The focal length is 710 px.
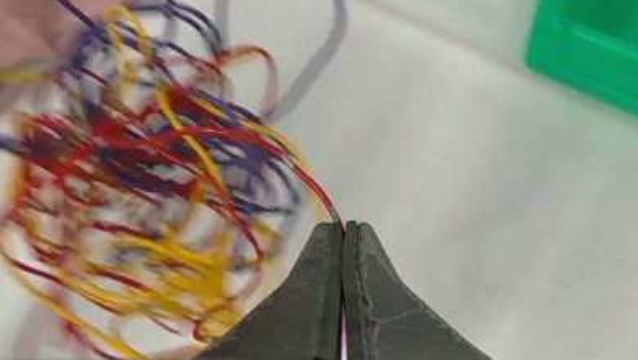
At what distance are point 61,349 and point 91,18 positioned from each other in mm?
212

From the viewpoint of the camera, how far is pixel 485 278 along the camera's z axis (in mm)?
327

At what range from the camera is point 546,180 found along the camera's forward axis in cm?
32.8

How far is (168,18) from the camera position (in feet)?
1.487

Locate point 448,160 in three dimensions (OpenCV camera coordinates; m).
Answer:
(0.065, -0.010, 0.352)

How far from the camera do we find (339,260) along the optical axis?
0.119 meters

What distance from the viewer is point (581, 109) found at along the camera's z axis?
1.088 feet

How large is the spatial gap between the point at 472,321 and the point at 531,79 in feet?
0.398

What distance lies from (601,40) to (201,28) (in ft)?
0.797

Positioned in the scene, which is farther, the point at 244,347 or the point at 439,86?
the point at 439,86

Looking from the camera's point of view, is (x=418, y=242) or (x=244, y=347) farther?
(x=418, y=242)

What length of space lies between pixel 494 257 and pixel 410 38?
128mm

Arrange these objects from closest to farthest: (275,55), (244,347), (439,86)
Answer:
1. (244,347)
2. (439,86)
3. (275,55)

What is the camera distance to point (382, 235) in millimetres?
354

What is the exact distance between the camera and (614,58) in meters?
0.289

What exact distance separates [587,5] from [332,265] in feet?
0.791

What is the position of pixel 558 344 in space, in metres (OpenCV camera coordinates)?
(0.104, 0.071, 0.306)

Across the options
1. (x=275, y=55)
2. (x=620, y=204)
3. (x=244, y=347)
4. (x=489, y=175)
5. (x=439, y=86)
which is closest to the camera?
(x=244, y=347)

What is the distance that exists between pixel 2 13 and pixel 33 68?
39 millimetres

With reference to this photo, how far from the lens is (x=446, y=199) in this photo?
0.346m

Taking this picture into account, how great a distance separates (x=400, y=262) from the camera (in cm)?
34.7

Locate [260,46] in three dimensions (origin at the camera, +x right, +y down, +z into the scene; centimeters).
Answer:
(-3.4, -7.9, 41.9)
